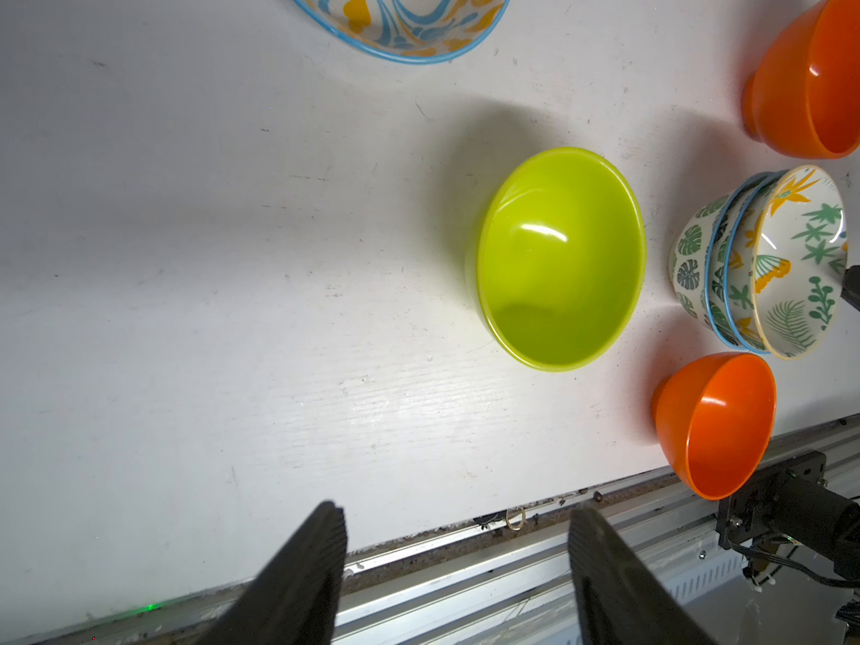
To touch the lime green bowl near (x=561, y=240), the robot must shift its gripper 0.07 m to the right, 0.02 m up and 0.17 m forward.
To touch the leaf-print bowl near (x=418, y=32), the robot must shift its gripper 0.02 m to the left, 0.13 m up and 0.17 m forward.
Relative to the jaws, the side-to-side position of the orange bowl near (x=723, y=399) is 0.23 m to the right.
The orange bowl near (x=723, y=399) is at a depth of 0.32 m.
